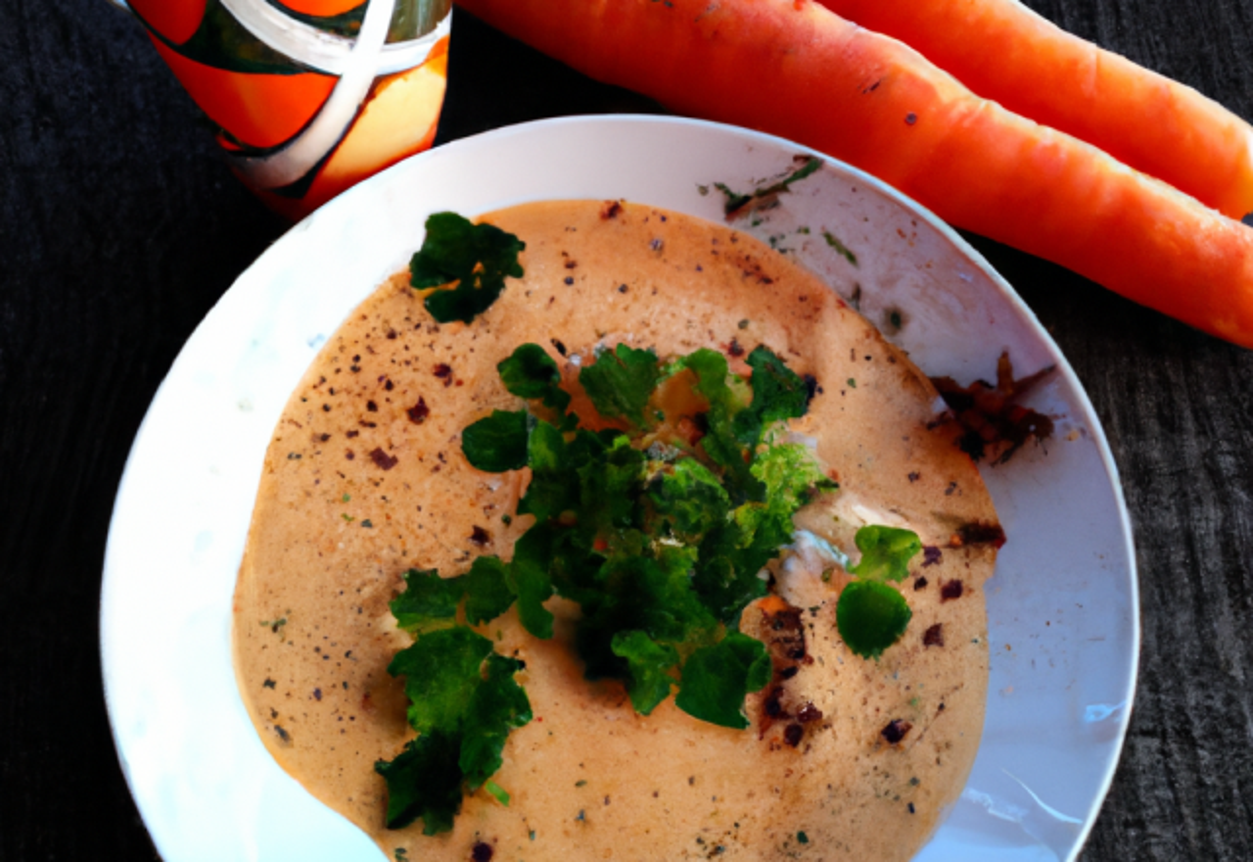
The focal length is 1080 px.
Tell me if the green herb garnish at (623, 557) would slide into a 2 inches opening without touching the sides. no
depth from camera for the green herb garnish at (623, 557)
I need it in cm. around 19.6 centimetres
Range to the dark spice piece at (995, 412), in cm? around 21.7 centimetres
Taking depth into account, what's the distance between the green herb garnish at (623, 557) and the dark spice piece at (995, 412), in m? around 0.082 metres
